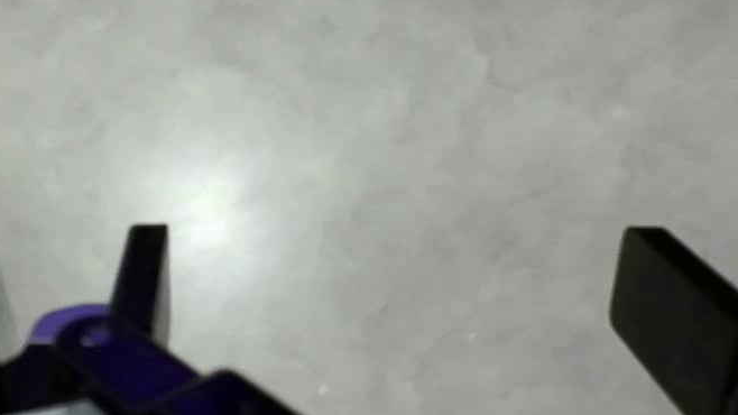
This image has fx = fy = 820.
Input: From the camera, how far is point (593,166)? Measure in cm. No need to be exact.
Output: 64 centimetres
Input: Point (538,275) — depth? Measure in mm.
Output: 666 millimetres
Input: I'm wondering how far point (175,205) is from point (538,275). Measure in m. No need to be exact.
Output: 0.29 metres
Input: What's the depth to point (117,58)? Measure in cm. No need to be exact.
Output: 51 centimetres
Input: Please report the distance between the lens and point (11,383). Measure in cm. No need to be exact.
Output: 11 centimetres
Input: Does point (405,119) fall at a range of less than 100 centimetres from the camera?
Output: yes
